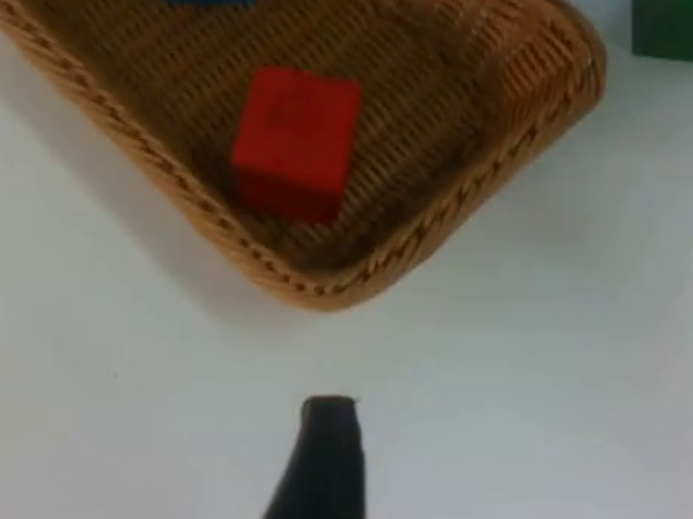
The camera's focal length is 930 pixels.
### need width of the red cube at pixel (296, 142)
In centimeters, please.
~5 cm

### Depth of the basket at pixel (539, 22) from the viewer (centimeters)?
~43 cm

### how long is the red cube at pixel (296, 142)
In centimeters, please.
~7 cm

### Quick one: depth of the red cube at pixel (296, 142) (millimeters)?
~399 mm

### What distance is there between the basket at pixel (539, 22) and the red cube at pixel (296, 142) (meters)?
~0.13 m

